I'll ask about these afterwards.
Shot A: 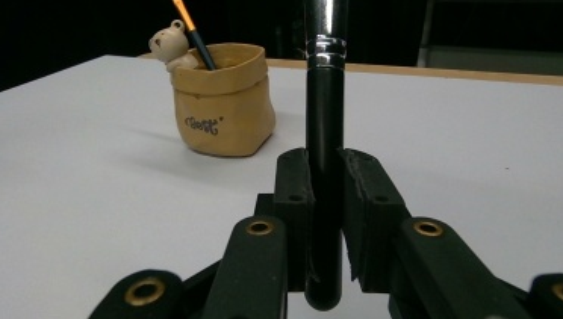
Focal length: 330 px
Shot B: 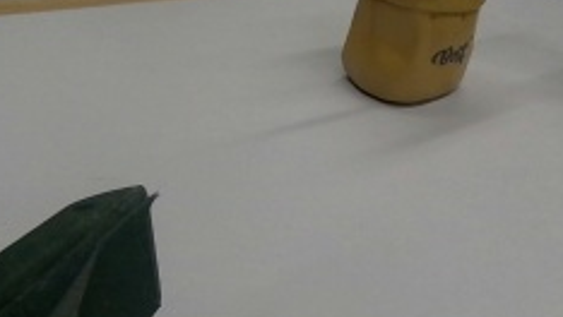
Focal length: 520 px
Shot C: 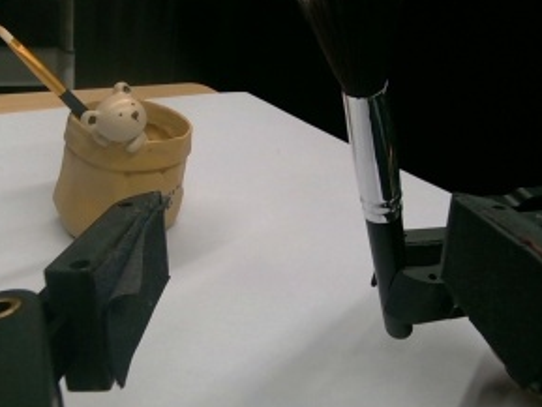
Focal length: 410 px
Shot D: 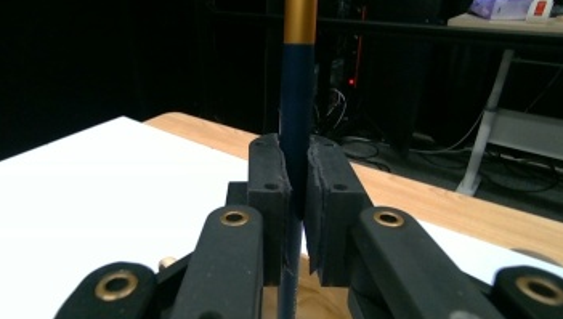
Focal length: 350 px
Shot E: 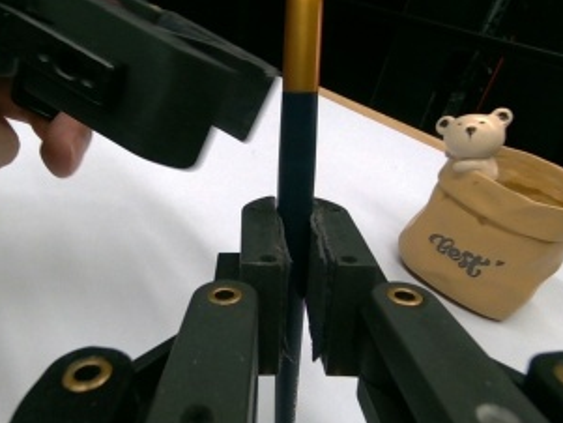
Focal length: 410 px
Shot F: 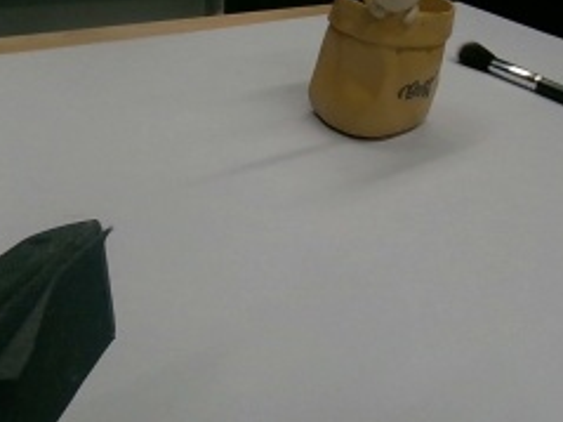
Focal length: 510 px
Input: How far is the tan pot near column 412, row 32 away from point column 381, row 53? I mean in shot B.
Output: 23 mm
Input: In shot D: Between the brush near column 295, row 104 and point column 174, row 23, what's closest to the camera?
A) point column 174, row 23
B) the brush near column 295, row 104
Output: B
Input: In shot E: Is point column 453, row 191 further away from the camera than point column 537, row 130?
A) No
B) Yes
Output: A
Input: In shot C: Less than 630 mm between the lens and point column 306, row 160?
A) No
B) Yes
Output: B
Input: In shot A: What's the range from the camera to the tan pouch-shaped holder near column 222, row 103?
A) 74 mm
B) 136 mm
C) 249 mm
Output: C
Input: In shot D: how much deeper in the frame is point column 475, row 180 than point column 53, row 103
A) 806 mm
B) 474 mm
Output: B
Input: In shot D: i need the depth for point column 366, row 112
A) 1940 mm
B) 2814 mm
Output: A
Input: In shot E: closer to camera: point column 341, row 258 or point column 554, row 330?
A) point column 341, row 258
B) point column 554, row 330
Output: A
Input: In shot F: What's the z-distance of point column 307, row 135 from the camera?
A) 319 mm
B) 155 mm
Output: A
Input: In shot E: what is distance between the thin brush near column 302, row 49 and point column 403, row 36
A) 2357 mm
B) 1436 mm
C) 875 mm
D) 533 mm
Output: B
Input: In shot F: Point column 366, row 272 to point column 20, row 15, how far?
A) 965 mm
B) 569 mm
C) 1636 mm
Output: C
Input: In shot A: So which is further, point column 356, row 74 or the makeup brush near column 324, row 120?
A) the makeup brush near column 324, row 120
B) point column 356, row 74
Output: B
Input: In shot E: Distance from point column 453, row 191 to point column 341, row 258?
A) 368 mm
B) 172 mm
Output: B
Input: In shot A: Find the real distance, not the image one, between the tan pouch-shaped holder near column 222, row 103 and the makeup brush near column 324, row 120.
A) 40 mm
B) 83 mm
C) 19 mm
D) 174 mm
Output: D
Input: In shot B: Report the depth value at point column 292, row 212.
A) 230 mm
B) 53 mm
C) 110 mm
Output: A
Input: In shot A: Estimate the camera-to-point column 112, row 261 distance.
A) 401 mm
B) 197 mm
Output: B
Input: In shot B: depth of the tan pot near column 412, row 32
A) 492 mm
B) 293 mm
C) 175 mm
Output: B
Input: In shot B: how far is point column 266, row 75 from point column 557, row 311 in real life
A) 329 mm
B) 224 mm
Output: B
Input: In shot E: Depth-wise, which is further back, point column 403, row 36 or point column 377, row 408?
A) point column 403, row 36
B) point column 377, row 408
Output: A
